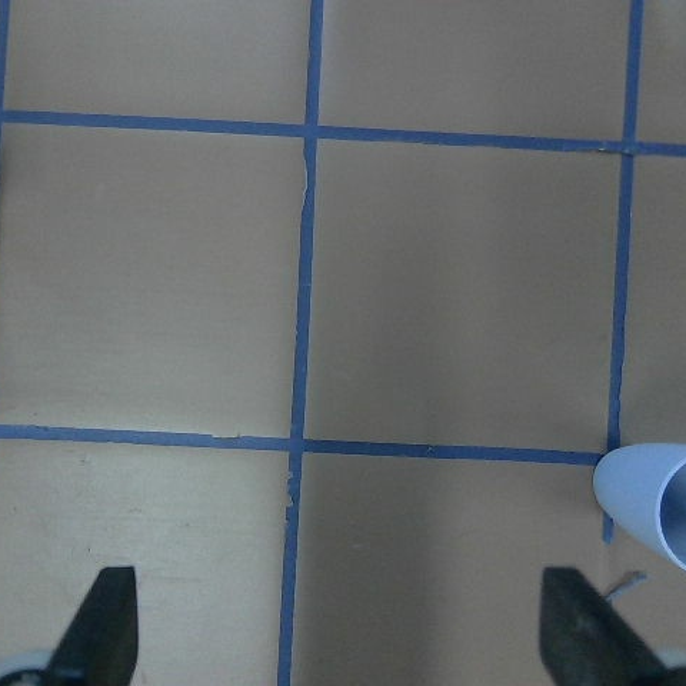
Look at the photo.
The straight-line distance between the gripper tips and the cup at pixel (x=660, y=489) is 33.0 centimetres.
